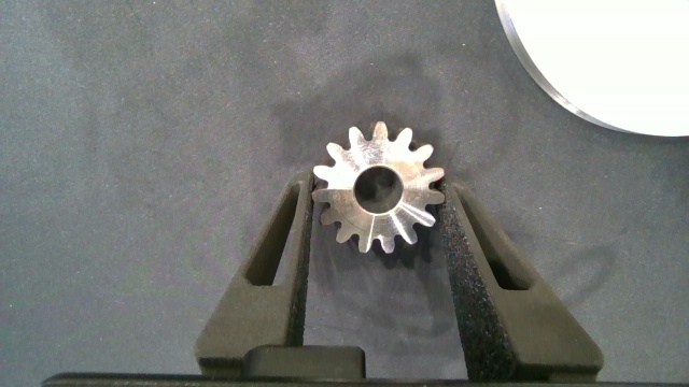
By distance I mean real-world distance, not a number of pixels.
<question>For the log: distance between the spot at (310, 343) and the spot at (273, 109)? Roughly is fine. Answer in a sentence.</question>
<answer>The distance separating the spot at (310, 343) and the spot at (273, 109) is roughly 0.10 m.</answer>
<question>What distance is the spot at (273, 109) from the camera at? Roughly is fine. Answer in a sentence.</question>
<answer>Measured from the camera, the spot at (273, 109) is 0.13 m away.</answer>
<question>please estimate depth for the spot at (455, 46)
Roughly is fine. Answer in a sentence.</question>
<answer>The depth of the spot at (455, 46) is 0.12 m.</answer>
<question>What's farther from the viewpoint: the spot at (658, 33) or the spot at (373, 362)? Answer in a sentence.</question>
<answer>Of the spot at (658, 33) and the spot at (373, 362), the one with the larger depth is the spot at (373, 362).</answer>
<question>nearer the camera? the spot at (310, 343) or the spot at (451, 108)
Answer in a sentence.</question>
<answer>Depth-wise, of the spot at (310, 343) and the spot at (451, 108), the nearer is the spot at (451, 108).</answer>
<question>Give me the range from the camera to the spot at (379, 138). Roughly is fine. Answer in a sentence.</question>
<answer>The spot at (379, 138) lies at roughly 0.11 m from the camera.</answer>
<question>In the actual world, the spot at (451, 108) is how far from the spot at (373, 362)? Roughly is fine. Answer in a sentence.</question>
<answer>A string stretched from the spot at (451, 108) to the spot at (373, 362) would measure 0.11 m.</answer>
